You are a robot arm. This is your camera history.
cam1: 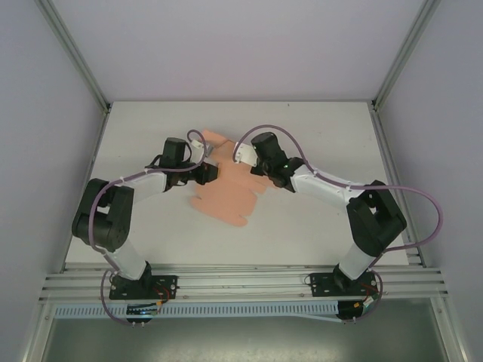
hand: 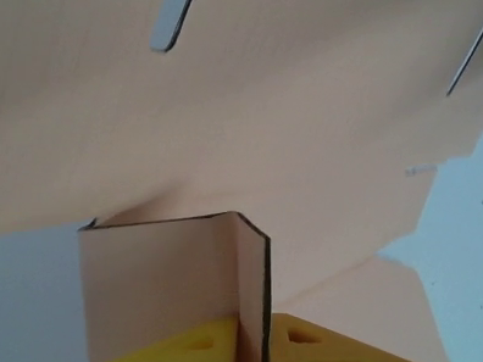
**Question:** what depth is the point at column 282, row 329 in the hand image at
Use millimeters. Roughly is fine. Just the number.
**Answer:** 83

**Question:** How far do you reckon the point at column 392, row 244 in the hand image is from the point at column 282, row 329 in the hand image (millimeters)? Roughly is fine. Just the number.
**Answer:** 167

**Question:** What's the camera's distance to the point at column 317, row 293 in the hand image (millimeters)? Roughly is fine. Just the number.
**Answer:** 209

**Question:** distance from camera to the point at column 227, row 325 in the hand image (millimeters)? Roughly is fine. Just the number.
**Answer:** 86

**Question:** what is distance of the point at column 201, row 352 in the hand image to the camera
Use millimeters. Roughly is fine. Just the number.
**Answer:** 75

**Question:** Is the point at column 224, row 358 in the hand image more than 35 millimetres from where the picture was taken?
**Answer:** yes

